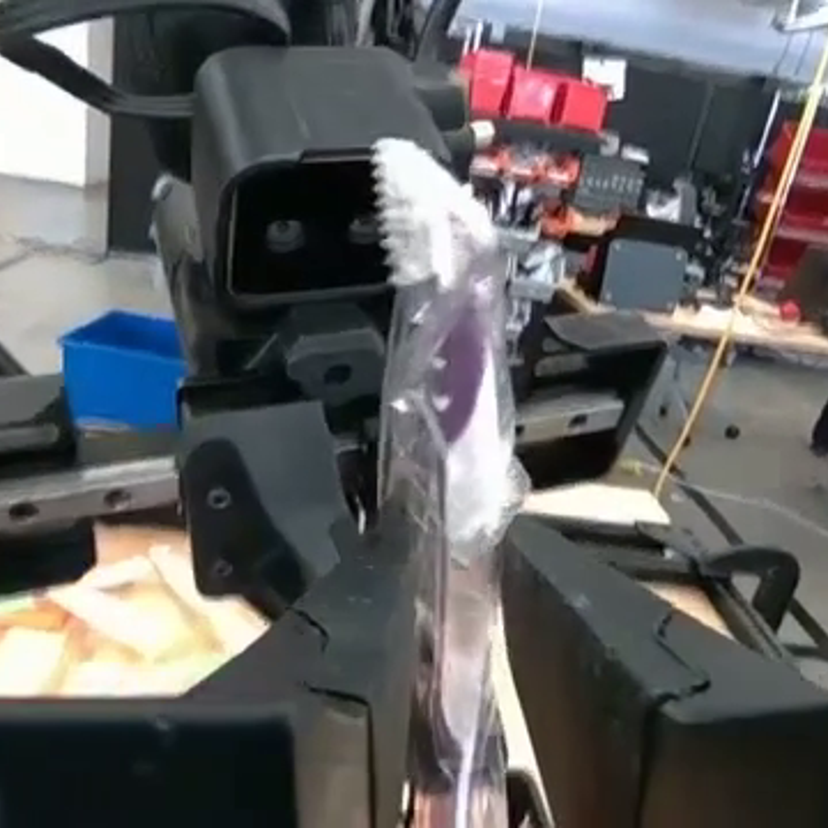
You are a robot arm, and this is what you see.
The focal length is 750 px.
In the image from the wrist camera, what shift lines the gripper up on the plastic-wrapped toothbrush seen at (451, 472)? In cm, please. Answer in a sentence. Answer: Pointing the fingers straight at the plastic-wrapped toothbrush seen at (451, 472) calls for a shift of 0.0 centimetres to the left and 1.0 centimetres up.
